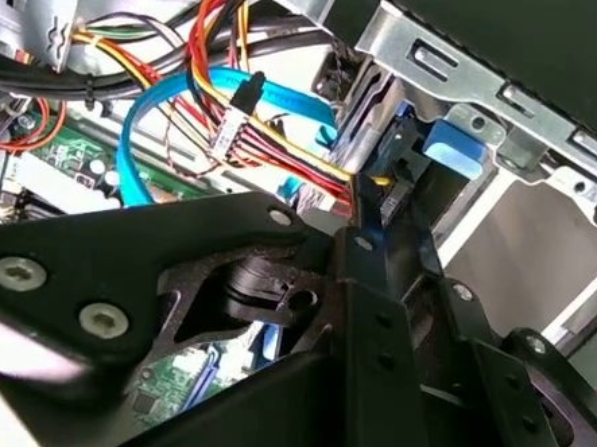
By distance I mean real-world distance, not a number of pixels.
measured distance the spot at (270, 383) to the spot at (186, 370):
33.1cm.
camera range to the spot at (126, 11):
28.8cm.
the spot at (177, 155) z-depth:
31.9cm.
